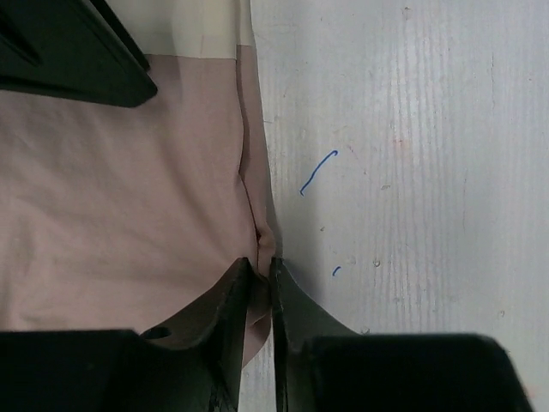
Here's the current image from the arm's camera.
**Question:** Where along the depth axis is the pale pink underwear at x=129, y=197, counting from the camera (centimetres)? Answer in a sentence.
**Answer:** Relative to the camera, the pale pink underwear at x=129, y=197 sits at a depth of 15.4 cm.

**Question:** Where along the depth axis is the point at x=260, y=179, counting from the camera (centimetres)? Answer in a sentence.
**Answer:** Relative to the camera, the point at x=260, y=179 sits at a depth of 14.6 cm.

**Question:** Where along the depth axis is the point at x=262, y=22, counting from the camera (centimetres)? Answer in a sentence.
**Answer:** Relative to the camera, the point at x=262, y=22 sits at a depth of 14.0 cm.

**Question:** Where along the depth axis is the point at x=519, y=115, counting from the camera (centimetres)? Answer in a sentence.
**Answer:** Relative to the camera, the point at x=519, y=115 sits at a depth of 13.1 cm.

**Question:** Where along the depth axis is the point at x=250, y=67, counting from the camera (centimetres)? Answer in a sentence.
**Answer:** Relative to the camera, the point at x=250, y=67 sits at a depth of 14.2 cm.

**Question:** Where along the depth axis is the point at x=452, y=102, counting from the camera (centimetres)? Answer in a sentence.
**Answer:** Relative to the camera, the point at x=452, y=102 sits at a depth of 13.3 cm.

